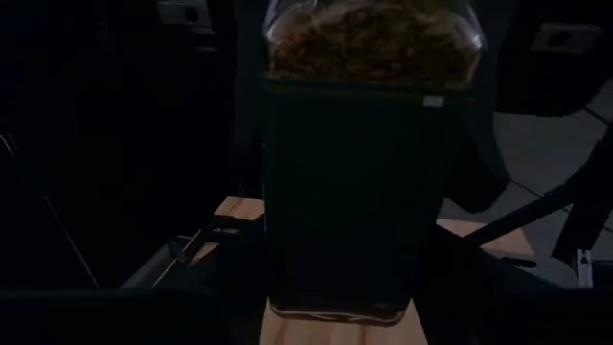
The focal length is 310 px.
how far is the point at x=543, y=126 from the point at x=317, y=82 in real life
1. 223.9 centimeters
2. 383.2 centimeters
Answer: 2
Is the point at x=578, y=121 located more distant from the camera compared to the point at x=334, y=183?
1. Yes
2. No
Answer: 1
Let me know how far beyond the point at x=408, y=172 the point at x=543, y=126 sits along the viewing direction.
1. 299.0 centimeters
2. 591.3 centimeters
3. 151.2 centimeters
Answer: 1
